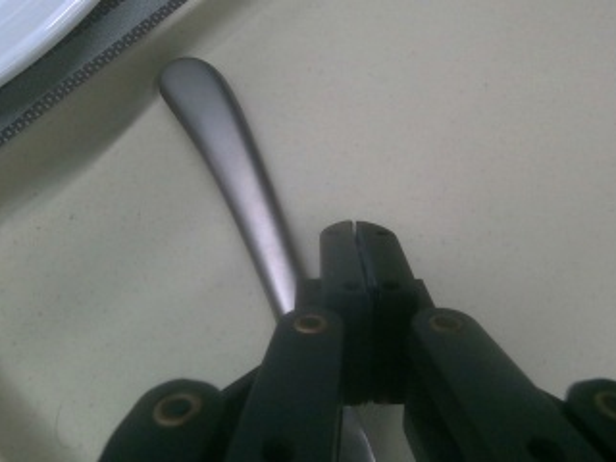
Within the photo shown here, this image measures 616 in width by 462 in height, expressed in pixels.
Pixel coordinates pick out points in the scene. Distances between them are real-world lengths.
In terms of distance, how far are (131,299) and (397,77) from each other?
4.08 inches

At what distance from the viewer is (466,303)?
0.378 feet

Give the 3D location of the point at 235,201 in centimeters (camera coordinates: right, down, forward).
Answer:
(-2.0, -0.8, 11.8)

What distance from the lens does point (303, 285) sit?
8.3cm

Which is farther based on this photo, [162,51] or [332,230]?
[162,51]

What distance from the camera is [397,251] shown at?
88 mm

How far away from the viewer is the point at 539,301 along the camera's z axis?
116mm

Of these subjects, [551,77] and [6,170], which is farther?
[551,77]

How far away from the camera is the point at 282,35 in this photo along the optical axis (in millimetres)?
136

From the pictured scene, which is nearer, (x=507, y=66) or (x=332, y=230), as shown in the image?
(x=332, y=230)

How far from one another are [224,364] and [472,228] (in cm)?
7.9

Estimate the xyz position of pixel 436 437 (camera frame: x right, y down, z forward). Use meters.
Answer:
(0.020, 0.032, 0.064)

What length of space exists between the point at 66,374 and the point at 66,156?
0.059 meters

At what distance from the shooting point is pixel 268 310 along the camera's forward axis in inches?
4.43

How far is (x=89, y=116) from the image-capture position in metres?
0.120

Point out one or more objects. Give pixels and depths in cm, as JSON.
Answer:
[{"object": "metal utensil handle", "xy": [233, 174], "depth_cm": 11.9}]

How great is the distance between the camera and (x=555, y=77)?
13.6cm
